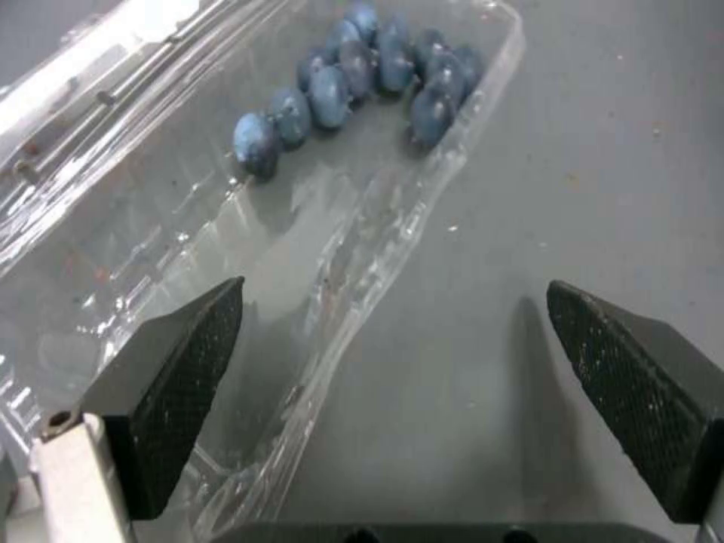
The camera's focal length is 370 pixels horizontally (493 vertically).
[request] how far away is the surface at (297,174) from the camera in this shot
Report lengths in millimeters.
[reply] 159
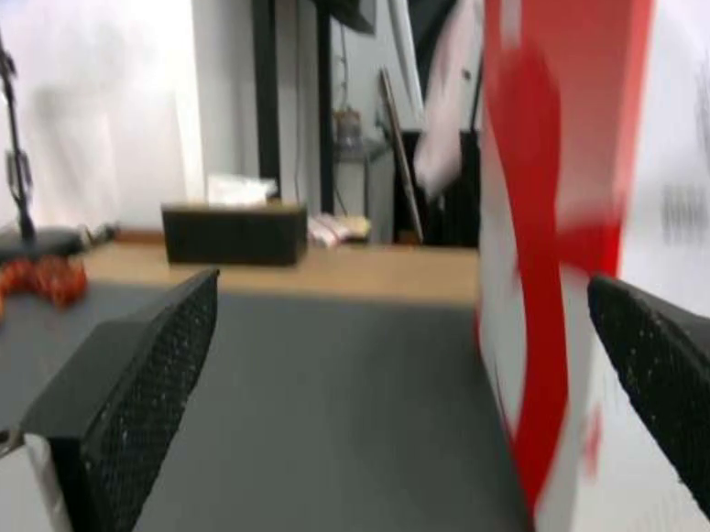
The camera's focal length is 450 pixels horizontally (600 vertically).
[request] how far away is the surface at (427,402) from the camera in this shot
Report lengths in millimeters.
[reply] 397
